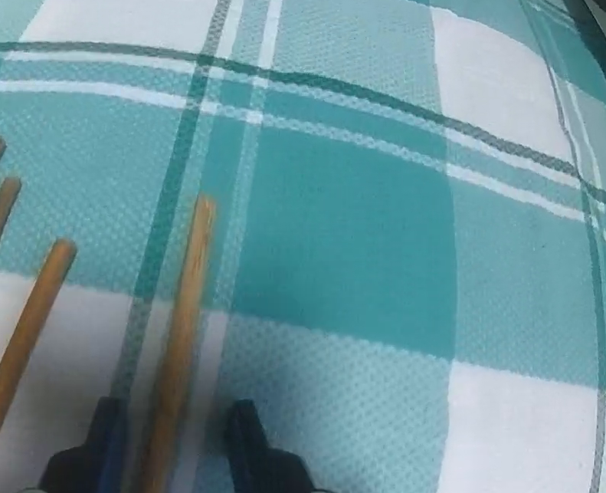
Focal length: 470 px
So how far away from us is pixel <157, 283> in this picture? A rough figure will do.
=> The range from the camera to pixel <157, 283> is 13 centimeters.
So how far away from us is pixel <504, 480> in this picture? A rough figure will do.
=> The range from the camera to pixel <504, 480> is 13 centimeters.
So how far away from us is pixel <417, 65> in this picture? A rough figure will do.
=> The range from the camera to pixel <417, 65> is 19 centimeters.
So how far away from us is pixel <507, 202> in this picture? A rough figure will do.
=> The range from the camera to pixel <507, 202> is 18 centimeters.
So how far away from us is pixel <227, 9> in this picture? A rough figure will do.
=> The range from the camera to pixel <227, 9> is 18 centimeters.
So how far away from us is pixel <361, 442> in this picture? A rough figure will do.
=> The range from the camera to pixel <361, 442> is 13 centimeters.
